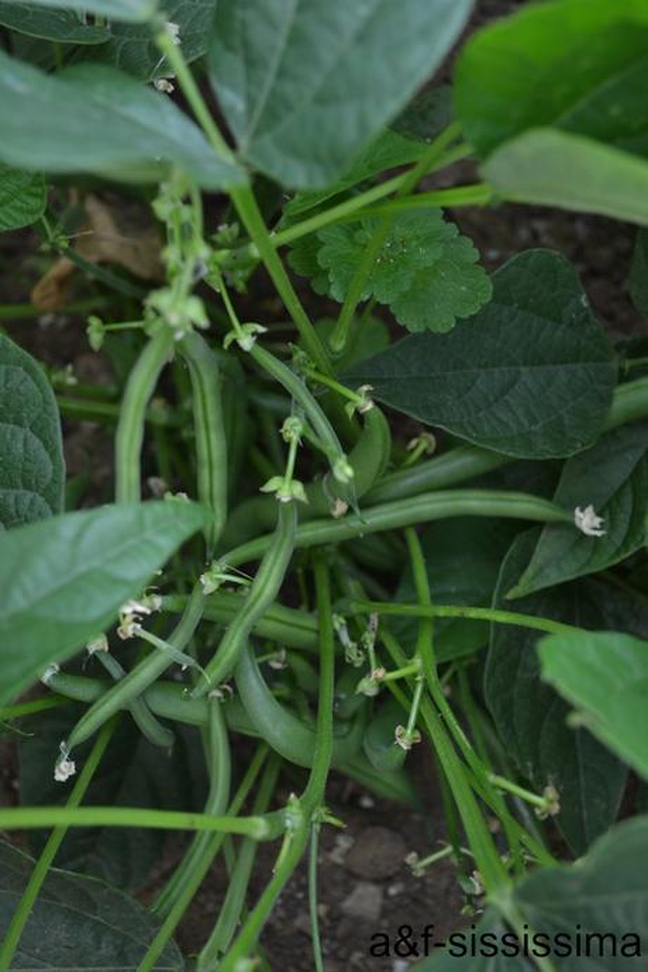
Point (x=166, y=755) has a depth from the camera of 25.8 in.
Between the thin stem at (x=381, y=238) and point (x=572, y=747), the one more in the foreground is the thin stem at (x=381, y=238).
The distance between the lens and the green bean pod at (x=410, y=517) is 23.0 in.
Point (x=510, y=585) and point (x=547, y=96) differ in depth, and the closer of them is point (x=547, y=96).
The range from the camera to the green leaf at (x=547, y=712) is 23.9 in.
